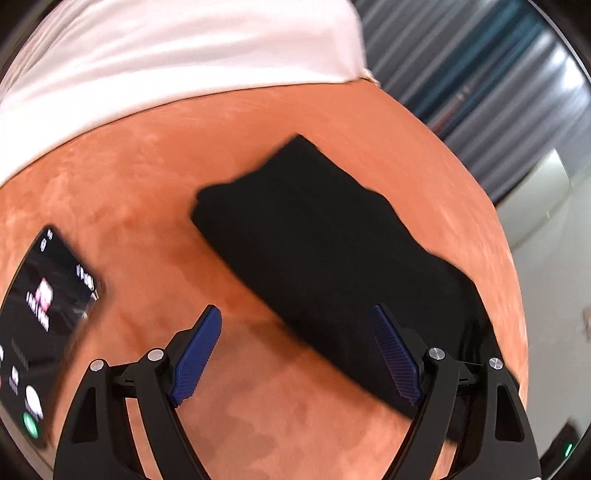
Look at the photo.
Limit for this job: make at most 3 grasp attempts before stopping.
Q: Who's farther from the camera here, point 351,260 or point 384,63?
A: Point 384,63
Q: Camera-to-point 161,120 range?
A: 8 inches
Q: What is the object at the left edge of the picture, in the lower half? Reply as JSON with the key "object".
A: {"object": "smartphone"}
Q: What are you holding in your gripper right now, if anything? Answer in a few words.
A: Nothing, the jaws are empty.
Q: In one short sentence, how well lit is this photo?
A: The scene is well lit, with the main surface clearly visible.
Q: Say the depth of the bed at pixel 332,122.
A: 16 inches
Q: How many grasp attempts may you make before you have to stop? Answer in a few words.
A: 3 grasp attempts
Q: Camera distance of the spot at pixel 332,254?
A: 8 inches
